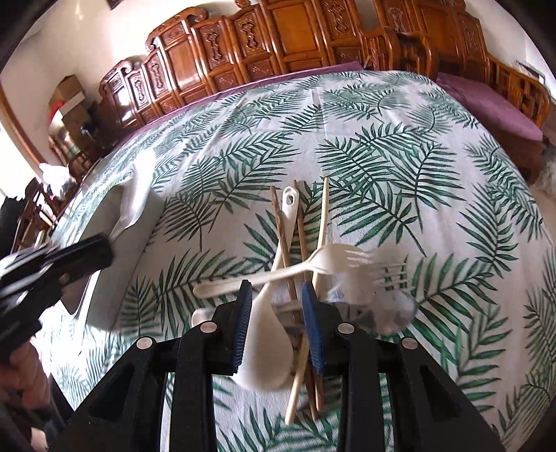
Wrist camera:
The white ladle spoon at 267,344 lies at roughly 11.8 cm from the camera.
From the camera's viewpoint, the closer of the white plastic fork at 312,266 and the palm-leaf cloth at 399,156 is the white plastic fork.
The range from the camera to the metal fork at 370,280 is 12.7 cm.
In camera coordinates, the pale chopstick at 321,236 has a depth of 17.2 cm.
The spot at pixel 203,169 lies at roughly 29.5 cm from the camera.
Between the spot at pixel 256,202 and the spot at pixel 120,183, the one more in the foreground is the spot at pixel 256,202.
